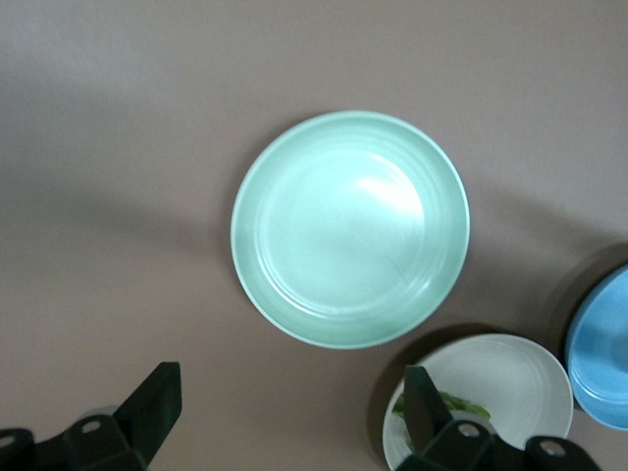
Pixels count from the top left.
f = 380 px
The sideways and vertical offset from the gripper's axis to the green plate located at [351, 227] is 4 centimeters right and 6 centimeters up.
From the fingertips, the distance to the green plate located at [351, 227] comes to 18 centimeters.
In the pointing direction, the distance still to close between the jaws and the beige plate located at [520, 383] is 21 centimeters.
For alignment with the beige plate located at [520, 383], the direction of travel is right.
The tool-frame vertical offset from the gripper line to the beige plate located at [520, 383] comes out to 10 centimeters down.
